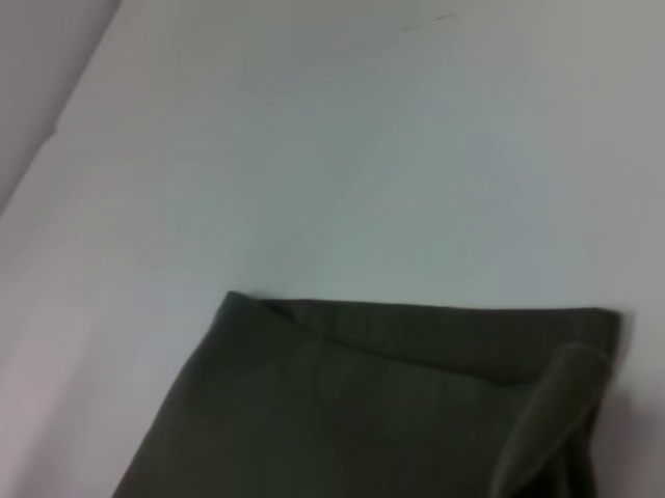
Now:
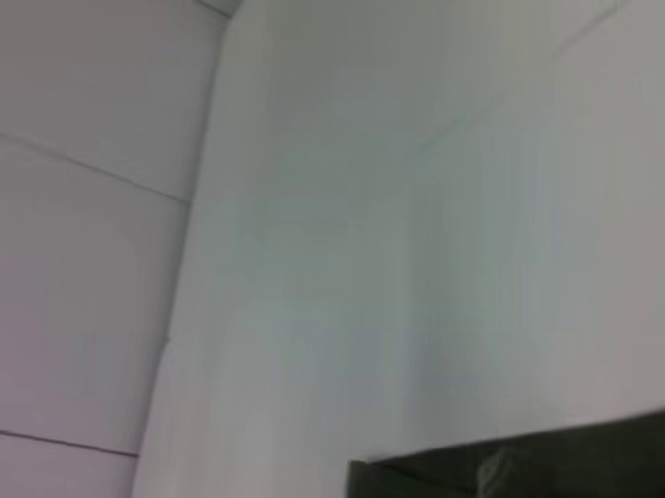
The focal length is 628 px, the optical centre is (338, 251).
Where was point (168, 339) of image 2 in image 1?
[53, 136]
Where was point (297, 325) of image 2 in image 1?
[208, 160]
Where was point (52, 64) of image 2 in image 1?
out of view
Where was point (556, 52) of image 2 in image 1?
out of view
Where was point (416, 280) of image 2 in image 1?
[346, 152]
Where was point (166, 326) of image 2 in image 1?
[53, 122]
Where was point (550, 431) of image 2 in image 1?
[427, 307]
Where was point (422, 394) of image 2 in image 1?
[319, 253]
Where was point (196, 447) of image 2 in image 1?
[61, 247]
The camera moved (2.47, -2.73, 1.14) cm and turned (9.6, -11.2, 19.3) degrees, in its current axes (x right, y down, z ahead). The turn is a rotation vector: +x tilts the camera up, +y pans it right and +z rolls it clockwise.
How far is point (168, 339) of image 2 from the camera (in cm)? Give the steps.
In image 1: (53, 136)
Lens distortion: small
Without the rotation = (53, 136) rotated by (-9.6, 11.2, -19.3) degrees = (187, 318)
Disparity in y = 318 - 339 = -21 px
Pixels from centre = 318 - 251 = 67 px
Depth = (focal length × move down - pixels from centre × move ahead) / disparity = (628 × (-2.73) - 67 × 1.14) / (-21) = (-1714.44 - 76.38) / (-21) = -1790.82 / (-21) = 85.3 cm
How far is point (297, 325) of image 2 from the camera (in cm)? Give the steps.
In image 1: (208, 160)
Lens distortion: small
Without the rotation = (208, 160) rotated by (-9.6, 11.2, -19.3) degrees = (326, 291)
Disparity in y = 291 - 325 = -34 px
Pixels from centre = 291 - 251 = 40 px
Depth = (focal length × move down - pixels from centre × move ahead) / disparity = (628 × (-2.73) - 40 × 1.14) / (-34) = (-1714.44 - 45.6) / (-34) = -1760.04 / (-34) = 51.8 cm
